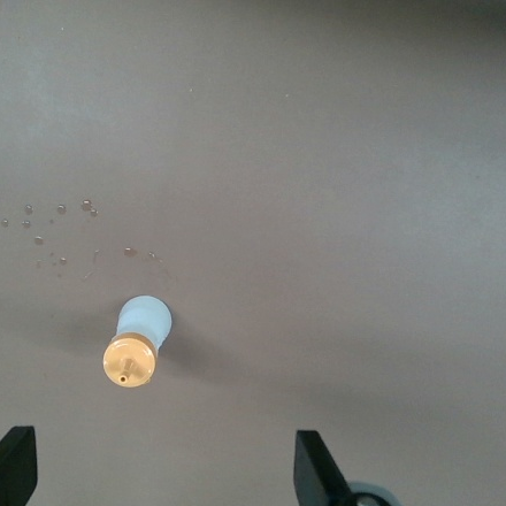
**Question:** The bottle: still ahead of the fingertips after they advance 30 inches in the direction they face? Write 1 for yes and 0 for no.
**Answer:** 0

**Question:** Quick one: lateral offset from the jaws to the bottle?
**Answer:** 1.9 inches to the left.

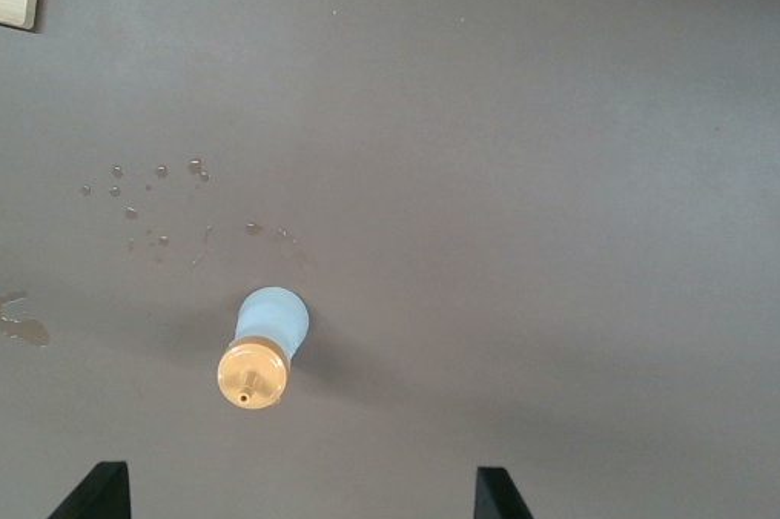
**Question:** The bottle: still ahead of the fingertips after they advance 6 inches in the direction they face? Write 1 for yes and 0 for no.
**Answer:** 1

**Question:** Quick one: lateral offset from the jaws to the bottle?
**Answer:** 2.0 inches to the left.

